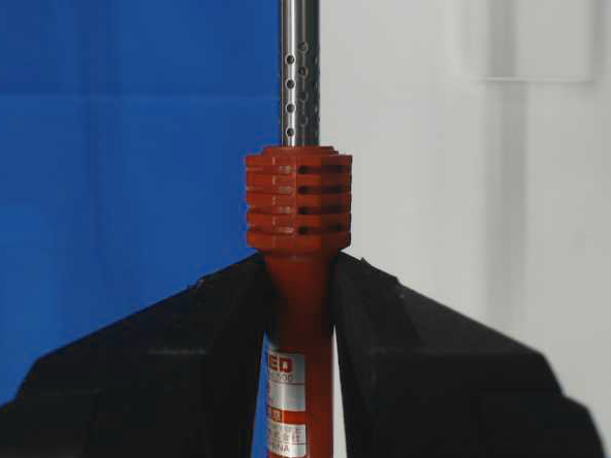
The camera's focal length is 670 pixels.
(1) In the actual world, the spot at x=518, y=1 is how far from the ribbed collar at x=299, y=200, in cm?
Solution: about 23.0cm
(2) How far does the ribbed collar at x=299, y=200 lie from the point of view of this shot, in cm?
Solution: about 14.7cm
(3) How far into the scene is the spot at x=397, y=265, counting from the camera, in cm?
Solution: about 34.5cm
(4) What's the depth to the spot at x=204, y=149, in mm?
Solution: about 328mm
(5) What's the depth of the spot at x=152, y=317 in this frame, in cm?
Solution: about 10.1cm
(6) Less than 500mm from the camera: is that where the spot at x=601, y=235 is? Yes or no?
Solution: yes
